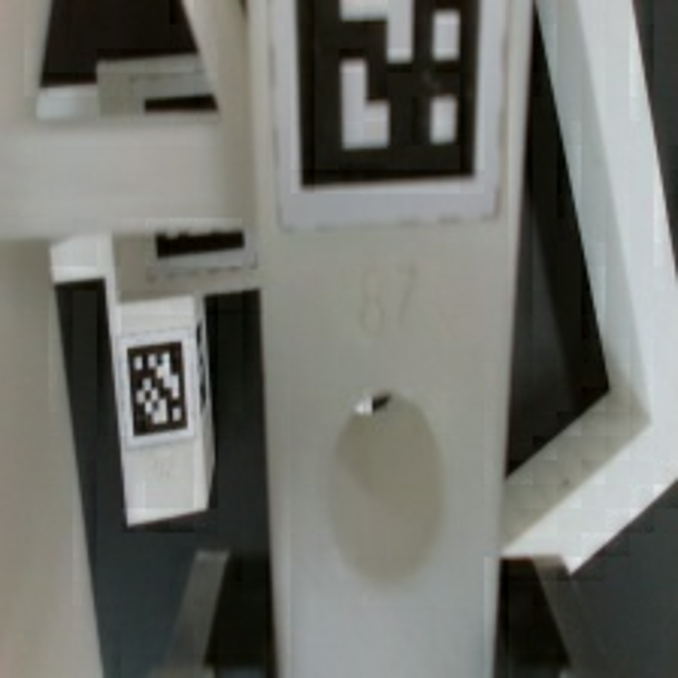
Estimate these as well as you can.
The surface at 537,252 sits 22.7 centimetres from the camera.
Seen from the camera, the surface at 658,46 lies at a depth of 22.1 centimetres.
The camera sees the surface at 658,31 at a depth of 22.1 centimetres.
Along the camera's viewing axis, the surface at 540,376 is 23.4 centimetres out.
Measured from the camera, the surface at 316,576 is 6.8 centimetres away.
